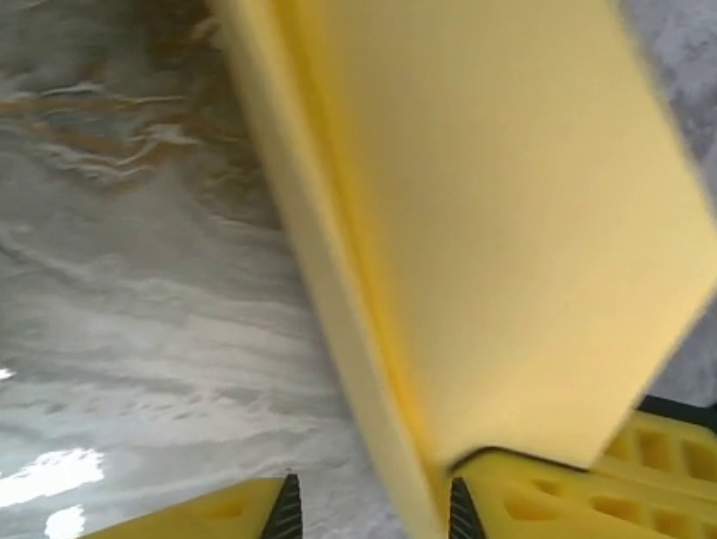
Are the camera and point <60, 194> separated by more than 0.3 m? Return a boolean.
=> False
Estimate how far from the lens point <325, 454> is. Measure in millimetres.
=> Point <325, 454> sits about 179 mm away.
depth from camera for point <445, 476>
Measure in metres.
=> I'd estimate 0.138 m.
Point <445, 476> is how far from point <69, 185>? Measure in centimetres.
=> approx 9.1 cm
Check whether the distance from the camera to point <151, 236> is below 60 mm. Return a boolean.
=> False
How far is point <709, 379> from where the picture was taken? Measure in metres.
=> About 0.552 m.
